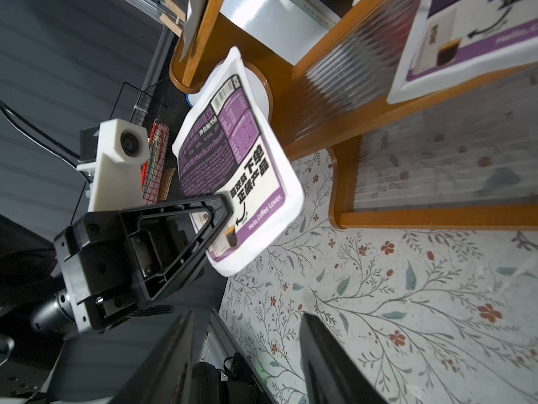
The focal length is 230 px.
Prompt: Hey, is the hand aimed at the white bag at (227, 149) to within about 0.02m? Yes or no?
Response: no

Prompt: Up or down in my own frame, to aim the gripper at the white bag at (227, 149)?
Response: up

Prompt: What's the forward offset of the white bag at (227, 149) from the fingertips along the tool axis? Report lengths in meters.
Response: 0.079m

